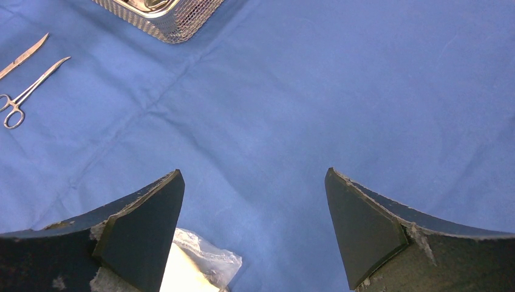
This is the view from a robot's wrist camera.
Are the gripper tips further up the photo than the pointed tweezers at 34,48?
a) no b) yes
a) no
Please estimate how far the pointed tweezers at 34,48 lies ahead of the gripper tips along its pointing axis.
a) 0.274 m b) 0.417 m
a) 0.274 m
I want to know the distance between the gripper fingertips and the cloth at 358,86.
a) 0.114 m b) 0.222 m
b) 0.222 m
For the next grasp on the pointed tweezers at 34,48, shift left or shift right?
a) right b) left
b) left
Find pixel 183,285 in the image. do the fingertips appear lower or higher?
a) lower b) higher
b) higher
